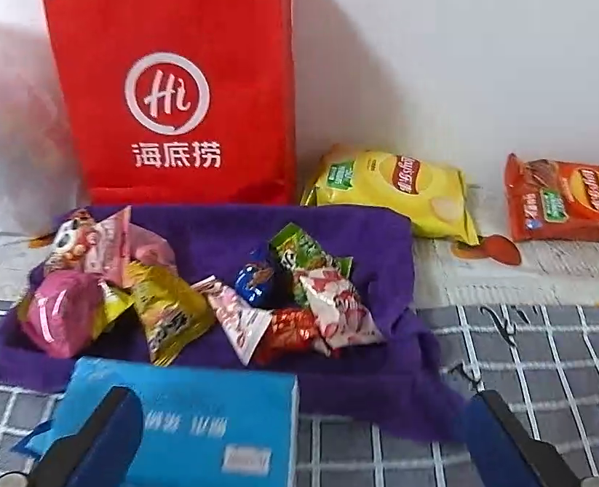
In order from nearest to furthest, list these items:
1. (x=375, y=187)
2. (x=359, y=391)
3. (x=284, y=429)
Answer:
(x=284, y=429)
(x=359, y=391)
(x=375, y=187)

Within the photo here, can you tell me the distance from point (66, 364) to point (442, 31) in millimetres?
492

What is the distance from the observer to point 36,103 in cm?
42.3

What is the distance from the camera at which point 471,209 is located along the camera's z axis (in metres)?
0.519

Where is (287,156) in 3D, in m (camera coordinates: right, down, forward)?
(-0.011, -0.085, 0.434)

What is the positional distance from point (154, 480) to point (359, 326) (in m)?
0.192

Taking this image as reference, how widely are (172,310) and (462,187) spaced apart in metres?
0.350

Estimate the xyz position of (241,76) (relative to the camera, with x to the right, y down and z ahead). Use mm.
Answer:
(-51, -147, 374)

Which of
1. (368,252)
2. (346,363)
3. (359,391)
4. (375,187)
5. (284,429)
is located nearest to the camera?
(284,429)

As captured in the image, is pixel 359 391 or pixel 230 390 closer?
pixel 230 390

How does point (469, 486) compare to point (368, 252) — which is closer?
point (469, 486)

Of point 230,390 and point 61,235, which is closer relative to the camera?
point 230,390

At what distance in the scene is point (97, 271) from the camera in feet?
1.172

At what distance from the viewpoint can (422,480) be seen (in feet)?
0.864

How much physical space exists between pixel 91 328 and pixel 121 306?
3.1 cm

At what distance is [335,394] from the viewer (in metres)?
0.290

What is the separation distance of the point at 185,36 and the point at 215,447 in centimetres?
32.3

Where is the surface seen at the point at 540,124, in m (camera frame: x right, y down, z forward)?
(0.308, -0.158, 0.506)

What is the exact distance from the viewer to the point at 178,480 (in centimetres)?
21.6

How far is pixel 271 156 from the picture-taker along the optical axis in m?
0.423

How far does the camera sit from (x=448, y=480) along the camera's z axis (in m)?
0.261

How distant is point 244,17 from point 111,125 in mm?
175

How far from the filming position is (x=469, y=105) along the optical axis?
1.639ft
